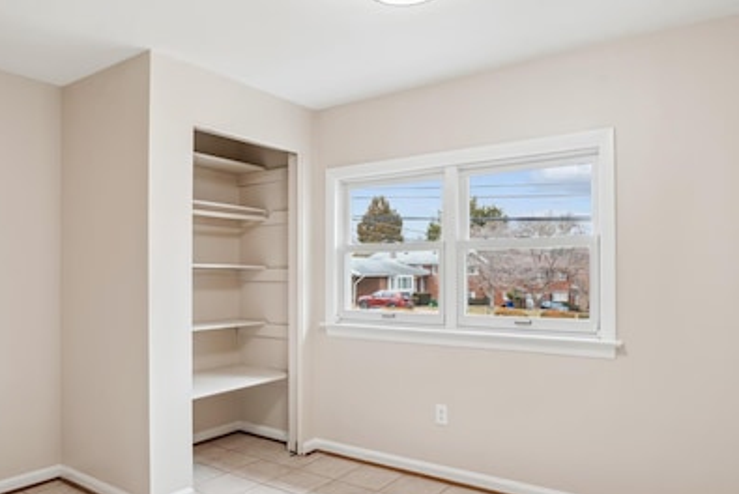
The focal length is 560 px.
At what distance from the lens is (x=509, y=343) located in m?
3.22

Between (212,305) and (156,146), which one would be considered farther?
(212,305)

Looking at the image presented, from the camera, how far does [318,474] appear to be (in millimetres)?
3556

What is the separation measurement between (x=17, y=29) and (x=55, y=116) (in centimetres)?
90

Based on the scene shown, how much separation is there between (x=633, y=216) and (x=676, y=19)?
94cm

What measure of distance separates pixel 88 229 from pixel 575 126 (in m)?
2.88

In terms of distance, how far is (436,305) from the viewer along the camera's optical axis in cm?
364

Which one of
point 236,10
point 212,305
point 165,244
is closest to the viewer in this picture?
point 236,10

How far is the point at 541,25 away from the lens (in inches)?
109

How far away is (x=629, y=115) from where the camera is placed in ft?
9.58

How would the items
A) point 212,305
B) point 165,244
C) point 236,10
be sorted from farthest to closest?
1. point 212,305
2. point 165,244
3. point 236,10

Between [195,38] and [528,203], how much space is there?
2.05 meters

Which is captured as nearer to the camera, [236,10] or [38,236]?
[236,10]

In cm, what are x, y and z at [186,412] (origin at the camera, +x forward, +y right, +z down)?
(312, -105, 95)

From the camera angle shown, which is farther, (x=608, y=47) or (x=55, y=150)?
(x=55, y=150)

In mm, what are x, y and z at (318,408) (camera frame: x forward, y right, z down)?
(4022, -375, 1188)

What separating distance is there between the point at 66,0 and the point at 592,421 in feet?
10.7

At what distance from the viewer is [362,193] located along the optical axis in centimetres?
401

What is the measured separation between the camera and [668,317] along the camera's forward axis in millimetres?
2768

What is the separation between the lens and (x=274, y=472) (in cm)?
358

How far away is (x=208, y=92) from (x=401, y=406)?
2310mm

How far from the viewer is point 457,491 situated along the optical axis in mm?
3291

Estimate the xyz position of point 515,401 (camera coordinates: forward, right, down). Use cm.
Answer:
(319, 83, 89)
